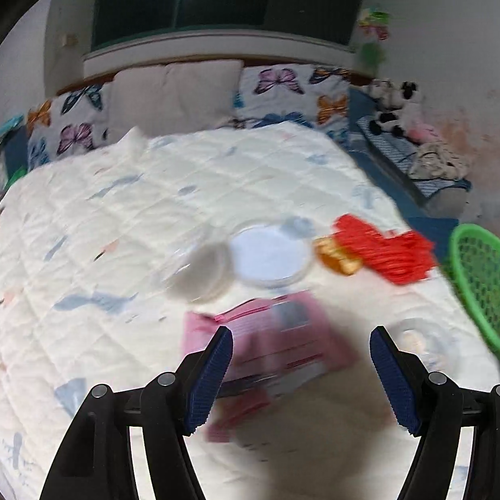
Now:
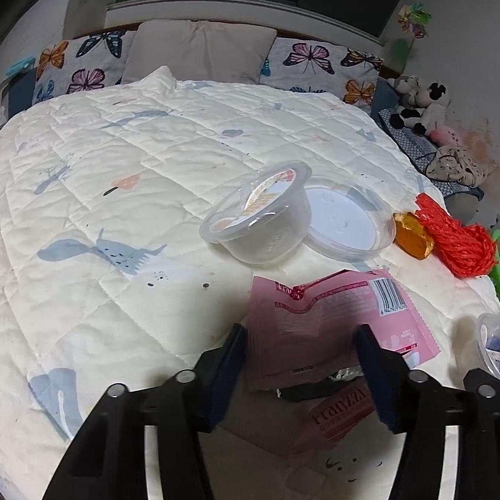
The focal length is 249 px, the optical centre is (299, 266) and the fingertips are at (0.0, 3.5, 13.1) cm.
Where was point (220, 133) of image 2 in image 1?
[177, 192]
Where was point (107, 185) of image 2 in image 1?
[97, 250]
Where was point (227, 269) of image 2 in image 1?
[176, 306]
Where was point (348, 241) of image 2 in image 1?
[272, 271]
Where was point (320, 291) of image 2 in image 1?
[229, 317]
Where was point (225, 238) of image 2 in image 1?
[166, 286]
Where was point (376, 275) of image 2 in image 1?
[283, 299]
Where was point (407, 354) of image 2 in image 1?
[305, 364]
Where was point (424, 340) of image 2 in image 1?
[328, 350]
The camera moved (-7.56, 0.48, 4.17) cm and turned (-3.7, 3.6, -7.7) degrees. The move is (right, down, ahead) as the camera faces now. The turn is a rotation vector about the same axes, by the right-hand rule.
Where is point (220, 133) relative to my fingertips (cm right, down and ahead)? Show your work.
In image 1: (177, 192)
Lens distortion: too large to triangulate
Depth ≈ 22.6 cm
Right of the camera ≈ -8.4 cm
Down from the camera ≈ -14.1 cm
From the fingertips = (right, down, depth) − fingertips = (-8.4, -14.1, 22.6) − (0.0, 3.5, 13.1) = (-8.4, -17.6, 9.5) cm
Between the fingers? no
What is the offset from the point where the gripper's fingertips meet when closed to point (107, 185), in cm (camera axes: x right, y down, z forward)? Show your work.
In image 1: (97, 250)
Lens distortion: too large to triangulate
Depth ≈ 14.6 cm
Right of the camera ≈ -15.3 cm
Down from the camera ≈ -6.5 cm
From the fingertips = (right, down, depth) − fingertips = (-15.3, -6.5, 14.6) − (0.0, 3.5, 13.1) = (-15.3, -10.0, 1.5) cm
Between the fingers? no
